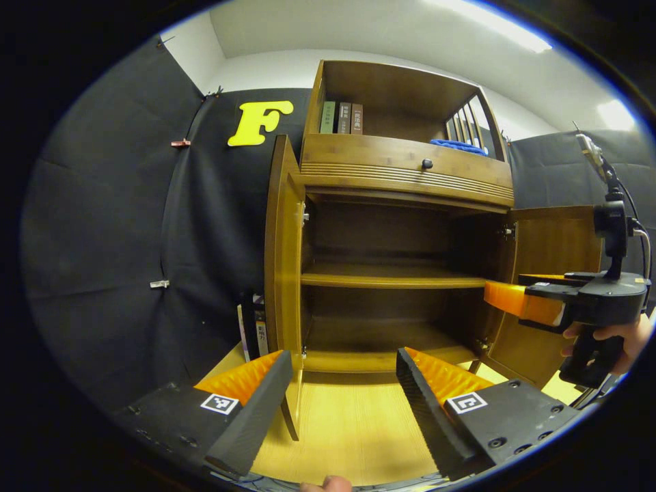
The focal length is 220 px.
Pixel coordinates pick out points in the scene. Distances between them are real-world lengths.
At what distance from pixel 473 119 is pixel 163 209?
1.29m

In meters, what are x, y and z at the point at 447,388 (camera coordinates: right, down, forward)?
(0.058, 0.080, 0.074)

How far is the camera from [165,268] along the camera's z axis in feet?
2.52

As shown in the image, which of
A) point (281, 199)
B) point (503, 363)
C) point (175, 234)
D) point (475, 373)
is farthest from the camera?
point (175, 234)

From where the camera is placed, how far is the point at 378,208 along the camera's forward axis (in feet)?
2.61

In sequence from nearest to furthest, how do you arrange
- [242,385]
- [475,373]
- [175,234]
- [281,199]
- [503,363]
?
[242,385] → [281,199] → [503,363] → [475,373] → [175,234]

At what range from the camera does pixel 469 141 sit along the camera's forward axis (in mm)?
643

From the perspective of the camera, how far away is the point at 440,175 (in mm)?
434

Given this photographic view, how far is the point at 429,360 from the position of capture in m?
0.11

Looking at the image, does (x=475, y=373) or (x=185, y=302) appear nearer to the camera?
(x=475, y=373)

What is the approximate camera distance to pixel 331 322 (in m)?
0.84

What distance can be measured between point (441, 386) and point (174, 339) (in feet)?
3.71

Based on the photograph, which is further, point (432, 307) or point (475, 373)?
point (432, 307)

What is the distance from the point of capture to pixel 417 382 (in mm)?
87

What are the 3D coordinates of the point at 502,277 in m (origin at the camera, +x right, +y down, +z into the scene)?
(0.459, 0.092, 0.438)

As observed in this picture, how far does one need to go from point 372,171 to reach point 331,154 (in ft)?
0.33

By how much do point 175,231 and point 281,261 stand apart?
0.85 meters

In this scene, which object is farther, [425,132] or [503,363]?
[425,132]

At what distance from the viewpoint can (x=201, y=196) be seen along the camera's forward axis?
0.83 metres

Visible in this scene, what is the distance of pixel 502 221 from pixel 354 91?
2.512 feet

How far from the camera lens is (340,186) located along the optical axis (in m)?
0.45

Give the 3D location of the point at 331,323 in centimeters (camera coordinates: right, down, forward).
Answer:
(0.9, 35.7, 83.6)

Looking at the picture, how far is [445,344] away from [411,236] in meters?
0.47
